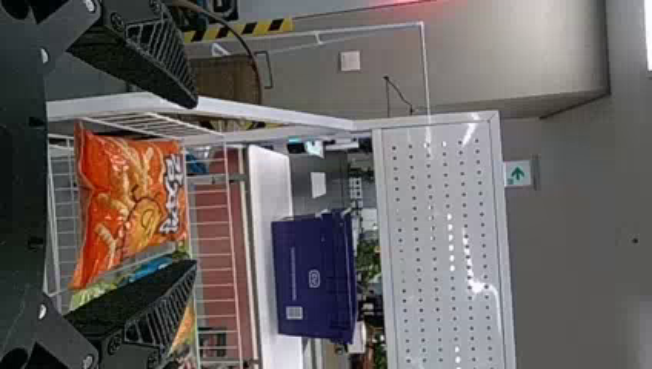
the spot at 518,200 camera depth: 2.96 m
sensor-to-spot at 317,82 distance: 2.23 m
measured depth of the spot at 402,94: 2.13 m
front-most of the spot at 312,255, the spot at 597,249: the spot at 312,255
